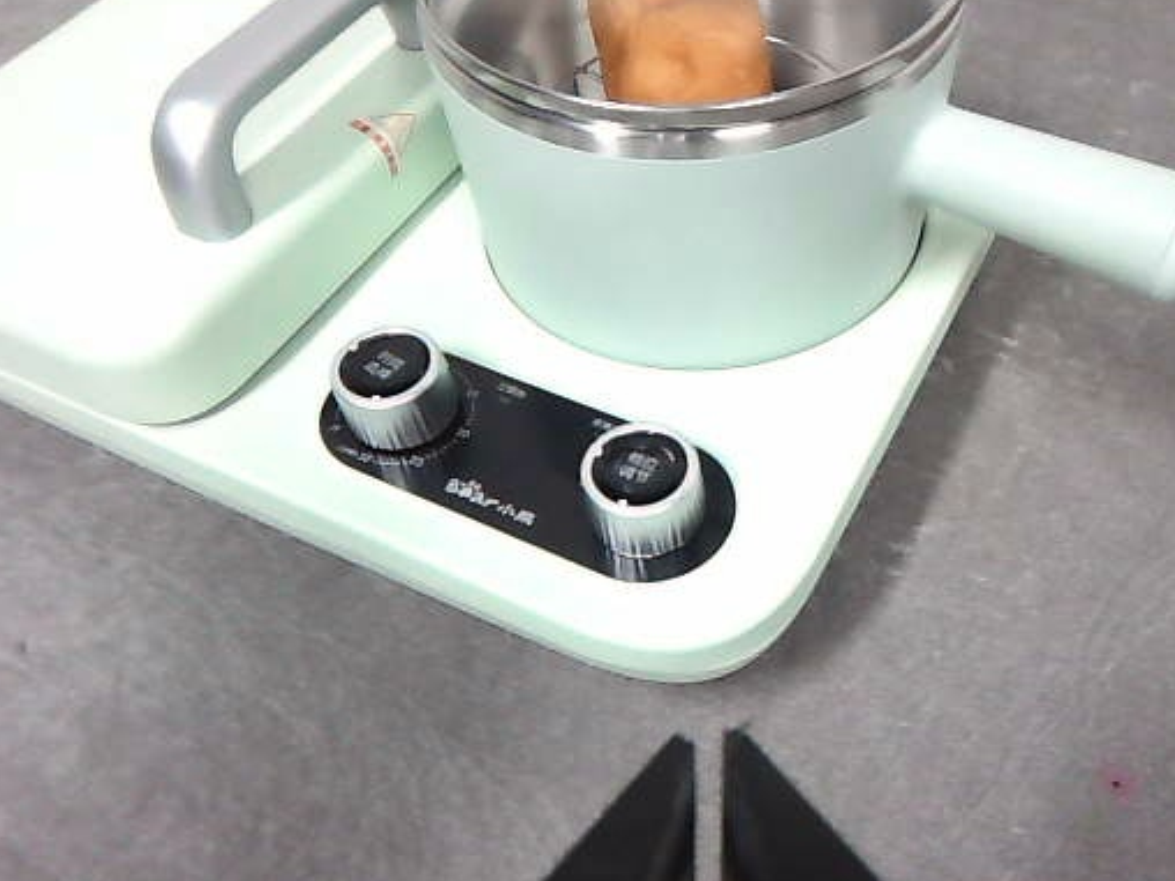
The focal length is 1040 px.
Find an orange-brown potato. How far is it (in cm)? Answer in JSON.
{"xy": [681, 35], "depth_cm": 29.2}
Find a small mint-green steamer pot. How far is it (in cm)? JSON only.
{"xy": [722, 234], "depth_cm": 28.4}
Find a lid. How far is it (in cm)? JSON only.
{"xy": [79, 292], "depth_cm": 31.1}
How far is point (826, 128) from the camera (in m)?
0.265
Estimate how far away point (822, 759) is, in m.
0.312
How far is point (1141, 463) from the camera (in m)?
0.368
